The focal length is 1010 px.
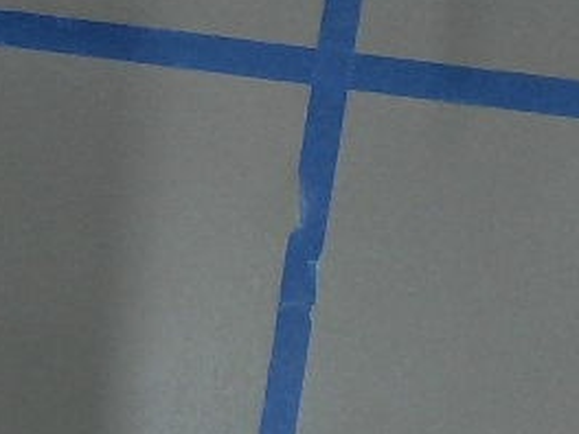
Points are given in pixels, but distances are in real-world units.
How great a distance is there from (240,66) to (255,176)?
0.101ft

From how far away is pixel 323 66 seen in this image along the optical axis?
0.924 ft

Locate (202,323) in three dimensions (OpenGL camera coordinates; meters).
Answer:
(-0.025, -0.030, -0.290)

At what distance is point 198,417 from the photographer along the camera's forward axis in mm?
294

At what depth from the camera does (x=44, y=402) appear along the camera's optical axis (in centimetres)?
29.1

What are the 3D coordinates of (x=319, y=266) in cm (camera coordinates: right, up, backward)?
(0.8, -1.4, -29.0)

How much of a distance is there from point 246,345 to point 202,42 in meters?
0.086

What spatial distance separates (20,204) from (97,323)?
41mm

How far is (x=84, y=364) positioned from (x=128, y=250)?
0.036 meters

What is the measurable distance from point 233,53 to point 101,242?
0.065 metres

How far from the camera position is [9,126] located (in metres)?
0.278

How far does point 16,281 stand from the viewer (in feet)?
0.934

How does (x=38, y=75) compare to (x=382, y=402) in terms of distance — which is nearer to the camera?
(x=38, y=75)

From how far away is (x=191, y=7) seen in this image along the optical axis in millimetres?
276

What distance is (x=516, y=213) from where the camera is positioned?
29.1cm

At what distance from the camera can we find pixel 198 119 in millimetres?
281

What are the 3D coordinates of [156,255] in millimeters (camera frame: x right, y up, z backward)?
(-37, -11, -286)

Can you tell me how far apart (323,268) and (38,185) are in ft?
0.274

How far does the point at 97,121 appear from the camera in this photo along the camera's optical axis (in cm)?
27.9
